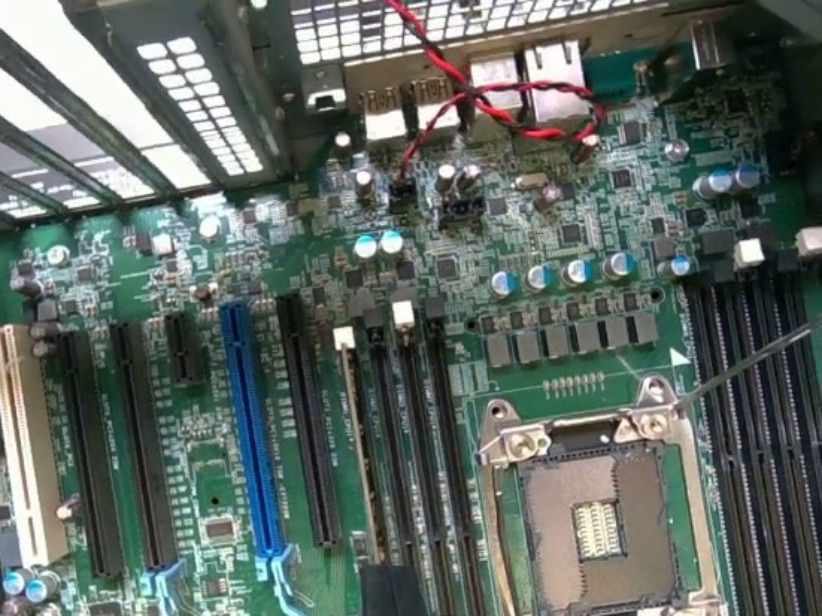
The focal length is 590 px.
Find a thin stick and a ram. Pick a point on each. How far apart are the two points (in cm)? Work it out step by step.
Thin stick: at (360, 446), depth ≈ 20.1 cm
Ram: at (251, 434), depth ≈ 20.8 cm
Difference in the image plane ≈ 3.8 cm
Depth difference = 20.8 - 20.1 = 0.7 cm
Distance = sqrt(difference in the image plane^2 + depth difference^2) = sqrt(3.8^2 + 0.7^2) = 3.9 cm
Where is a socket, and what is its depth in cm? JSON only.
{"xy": [598, 521], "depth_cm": 21.0}
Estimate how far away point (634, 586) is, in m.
0.207
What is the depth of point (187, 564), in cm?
21.8
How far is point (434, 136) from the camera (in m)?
0.209
